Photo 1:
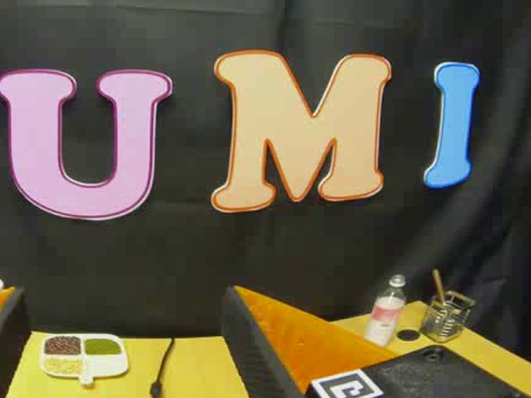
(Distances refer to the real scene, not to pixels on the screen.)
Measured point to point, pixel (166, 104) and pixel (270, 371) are 57.1 centimeters apart.
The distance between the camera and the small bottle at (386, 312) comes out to 69.0 centimeters.
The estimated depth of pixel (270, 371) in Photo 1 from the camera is 9.8 centimeters.
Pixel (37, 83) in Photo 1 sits 53.2 centimeters from the camera.
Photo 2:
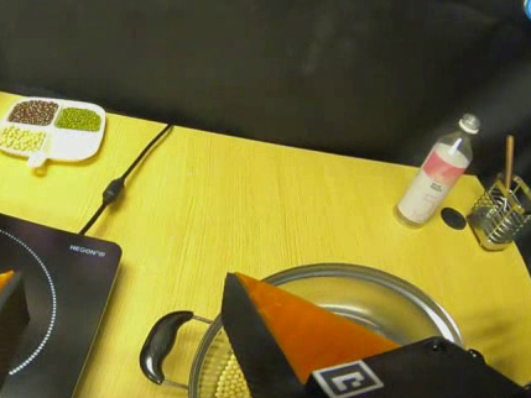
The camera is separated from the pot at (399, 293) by 40.0 centimeters.
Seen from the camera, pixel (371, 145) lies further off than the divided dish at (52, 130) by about 16.0 centimeters.
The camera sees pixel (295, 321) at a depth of 12.9 centimeters.
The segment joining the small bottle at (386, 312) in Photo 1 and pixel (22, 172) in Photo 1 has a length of 70.7 centimeters.
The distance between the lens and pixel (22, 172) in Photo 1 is 56.5 centimeters.
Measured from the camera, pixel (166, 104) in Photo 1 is 59.8 centimeters away.
